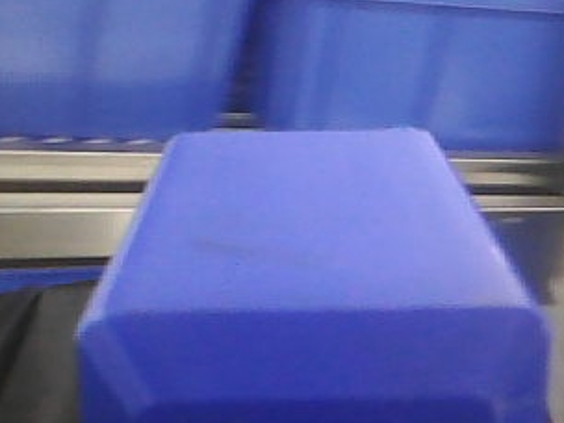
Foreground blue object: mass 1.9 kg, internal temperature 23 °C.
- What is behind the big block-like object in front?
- Pale metal rails and blue bins or panels
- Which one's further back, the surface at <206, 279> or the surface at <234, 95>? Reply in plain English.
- Of the pair the surface at <206, 279> and the surface at <234, 95>, the one farther out is the surface at <234, 95>.
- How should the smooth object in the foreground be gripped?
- Gently, by its opposite sides
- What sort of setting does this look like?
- A rack or shelving with metal rails
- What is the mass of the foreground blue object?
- The foreground blue object has a mass of 1.9 kg.
